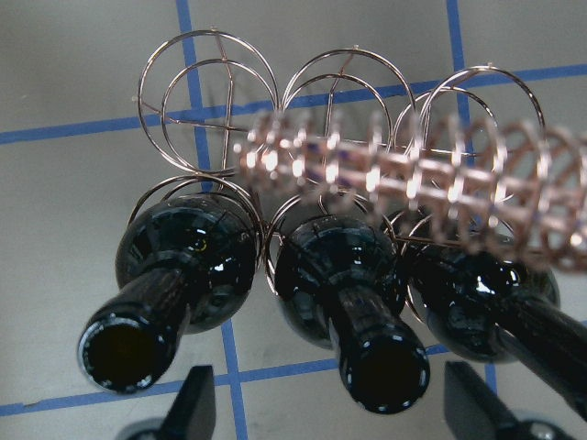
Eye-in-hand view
TCP correction for the near-black wine bottle at x=186, y=254 (centimeters; use signs: + is right and down)	-5.9, -4.2
fingertip approach distance the near-black wine bottle at x=186, y=254 (centimeters)	2.7
